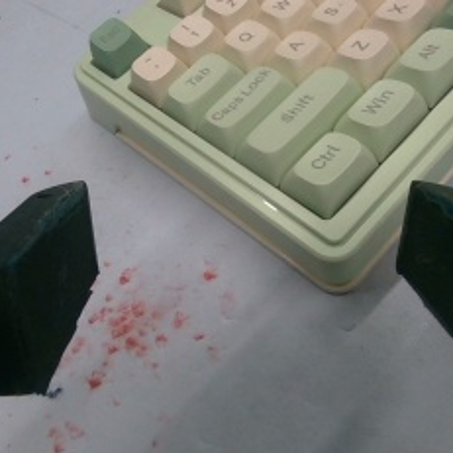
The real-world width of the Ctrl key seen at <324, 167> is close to 2.2 centimetres.
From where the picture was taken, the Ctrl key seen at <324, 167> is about 11.5 centimetres away.
